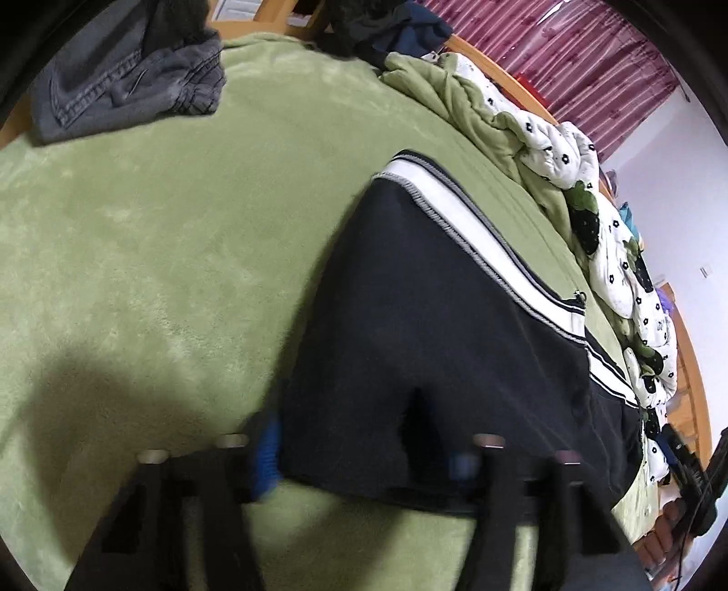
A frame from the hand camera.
Q1. Can you tell if the pants at 432,341 is more than 0.068 metres away from the camera?
A1. yes

Q2. Measure how much further back pixel 347,152 is relative to pixel 201,294. Round it.
A2. Approximately 0.12 metres.

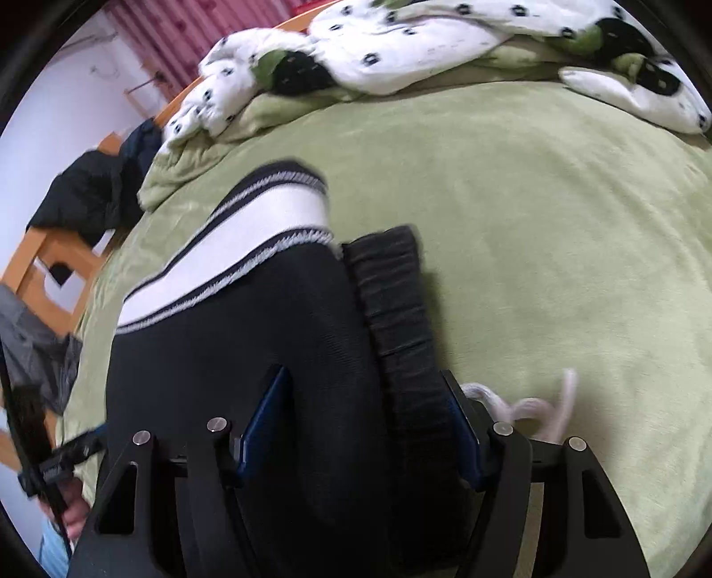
Q3. Can you tell if the ribbed black waistband at 400,320 is more than 0.05 metres away from the camera?
A3. yes

Q4. Measure how much further back pixel 452,306 is relative to pixel 474,474. Round it.
A4. Approximately 0.08 metres.

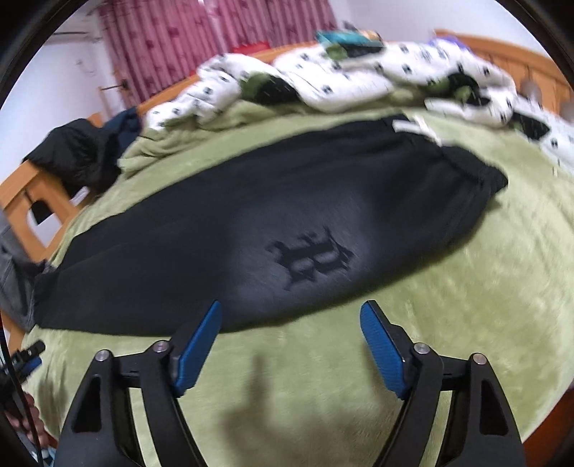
Q5. Can you tell if the green blanket at 466,305 is more than 0.07 metres away from the camera?
A5. yes

Q6. Measure how much further back the long black fleece pants at 251,223 is relative to pixel 390,230. Round it.
A6. Approximately 0.03 metres.

